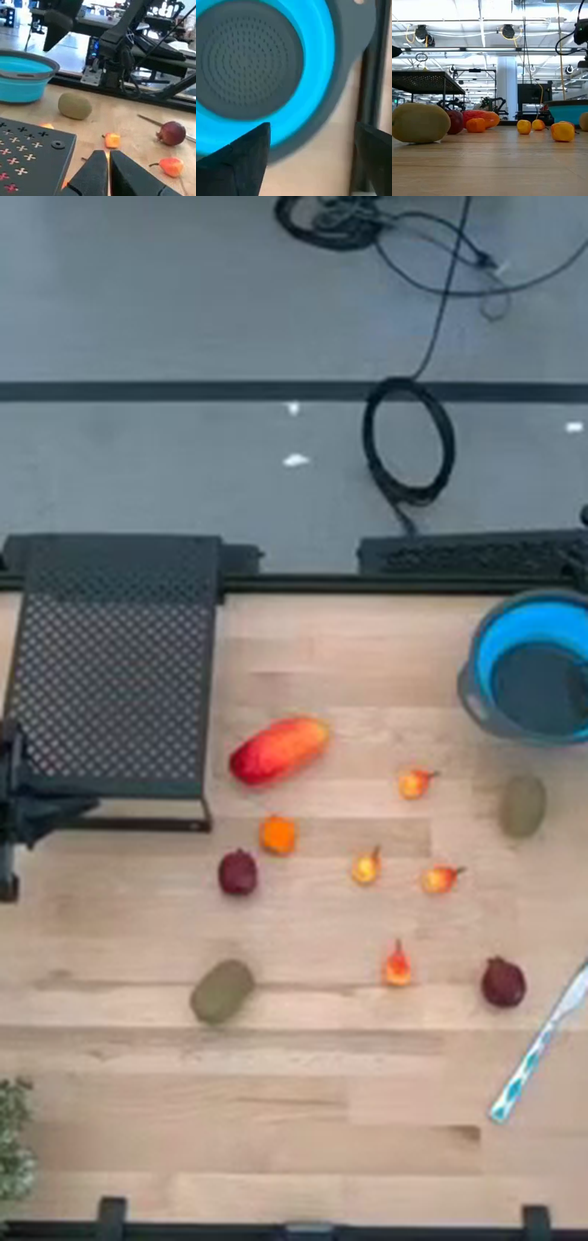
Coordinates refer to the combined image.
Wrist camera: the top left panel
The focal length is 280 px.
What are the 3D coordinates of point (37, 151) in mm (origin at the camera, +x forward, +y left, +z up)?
(173, 38, -34)

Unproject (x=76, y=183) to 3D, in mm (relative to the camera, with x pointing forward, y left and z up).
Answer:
(74, 6, -24)

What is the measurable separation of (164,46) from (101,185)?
1152 millimetres

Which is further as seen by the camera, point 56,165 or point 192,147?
point 192,147

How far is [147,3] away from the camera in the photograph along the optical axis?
2.424 feet

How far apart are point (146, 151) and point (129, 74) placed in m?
0.32

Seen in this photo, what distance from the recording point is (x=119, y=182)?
0.08 m

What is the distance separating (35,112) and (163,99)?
1.189ft

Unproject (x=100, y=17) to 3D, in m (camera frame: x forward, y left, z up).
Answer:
(1.311, -0.007, 0.375)

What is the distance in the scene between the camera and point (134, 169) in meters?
0.09

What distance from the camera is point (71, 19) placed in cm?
57.7

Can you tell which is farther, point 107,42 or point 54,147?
point 107,42

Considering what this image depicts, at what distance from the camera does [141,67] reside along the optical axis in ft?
3.74

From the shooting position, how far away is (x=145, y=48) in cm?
112.4

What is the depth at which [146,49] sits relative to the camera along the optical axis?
1111 millimetres

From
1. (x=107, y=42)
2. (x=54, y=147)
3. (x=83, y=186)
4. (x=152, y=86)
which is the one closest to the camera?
(x=83, y=186)

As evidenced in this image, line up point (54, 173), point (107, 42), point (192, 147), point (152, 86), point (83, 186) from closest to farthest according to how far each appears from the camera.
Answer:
point (83, 186) → point (54, 173) → point (192, 147) → point (107, 42) → point (152, 86)

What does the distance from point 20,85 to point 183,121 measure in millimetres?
395

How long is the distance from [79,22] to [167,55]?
0.39 meters

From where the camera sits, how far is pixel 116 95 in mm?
751

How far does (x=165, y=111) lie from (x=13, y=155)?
0.59 metres

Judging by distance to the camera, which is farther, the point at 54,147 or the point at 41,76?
the point at 41,76

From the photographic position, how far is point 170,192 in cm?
7.0
